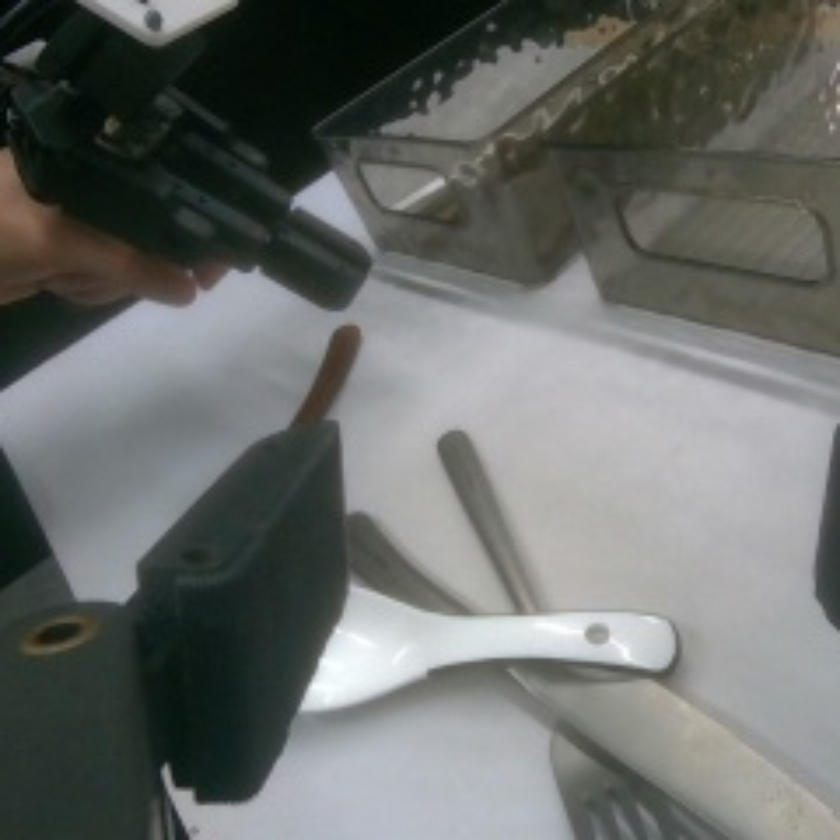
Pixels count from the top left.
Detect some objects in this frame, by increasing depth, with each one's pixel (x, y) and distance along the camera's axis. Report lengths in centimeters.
white ceramic spoon: [379, 645]; 22.8 cm
clear gray plastic bin: [442, 159]; 33.9 cm

